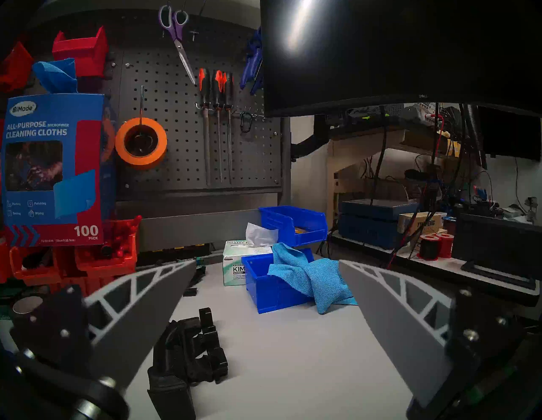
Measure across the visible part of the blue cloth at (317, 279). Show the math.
Physical size ≈ 20.4 cm
Edge pixels: (273, 245), (350, 304)
Size in pixels = √((350 − 273)² + (304 − 245)²) = 97 px
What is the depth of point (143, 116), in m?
0.472
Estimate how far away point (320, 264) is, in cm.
39.2
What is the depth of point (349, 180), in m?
0.929
